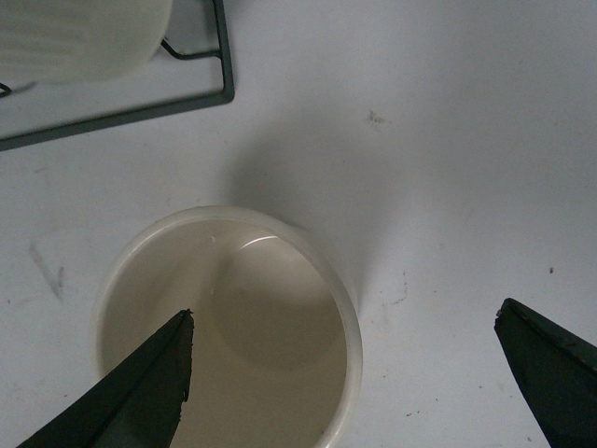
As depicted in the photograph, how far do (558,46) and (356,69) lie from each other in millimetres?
99

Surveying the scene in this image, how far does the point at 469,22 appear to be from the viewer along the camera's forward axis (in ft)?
0.621

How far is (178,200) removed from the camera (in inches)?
8.51

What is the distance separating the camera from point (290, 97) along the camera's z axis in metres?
0.205

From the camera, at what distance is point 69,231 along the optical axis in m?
0.229

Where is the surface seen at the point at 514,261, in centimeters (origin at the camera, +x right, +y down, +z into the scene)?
(10.7, 1.7, 18.4)

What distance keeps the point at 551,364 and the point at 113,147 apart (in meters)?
0.235

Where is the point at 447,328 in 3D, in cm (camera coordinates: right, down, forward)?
(7.6, 5.1, 18.9)

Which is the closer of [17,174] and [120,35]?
[120,35]

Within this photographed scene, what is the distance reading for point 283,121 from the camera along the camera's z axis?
0.205 meters

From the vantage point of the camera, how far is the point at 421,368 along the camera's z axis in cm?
19.1

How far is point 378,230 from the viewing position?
195mm

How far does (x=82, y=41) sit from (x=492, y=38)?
185 mm

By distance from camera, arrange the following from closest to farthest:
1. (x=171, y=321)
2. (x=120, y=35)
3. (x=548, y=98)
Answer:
1. (x=171, y=321)
2. (x=120, y=35)
3. (x=548, y=98)

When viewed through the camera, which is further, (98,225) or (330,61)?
(98,225)

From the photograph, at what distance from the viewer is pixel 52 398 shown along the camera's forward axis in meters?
0.229

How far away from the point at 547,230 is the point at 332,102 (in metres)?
0.127

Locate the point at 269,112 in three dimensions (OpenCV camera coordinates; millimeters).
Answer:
(-17, -65, 207)

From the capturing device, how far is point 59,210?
0.231 m

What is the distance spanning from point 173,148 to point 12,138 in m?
0.110

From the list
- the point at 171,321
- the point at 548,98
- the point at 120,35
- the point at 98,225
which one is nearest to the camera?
the point at 171,321

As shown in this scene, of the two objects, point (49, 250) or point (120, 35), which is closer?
point (120, 35)

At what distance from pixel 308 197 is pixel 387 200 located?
1.66 inches
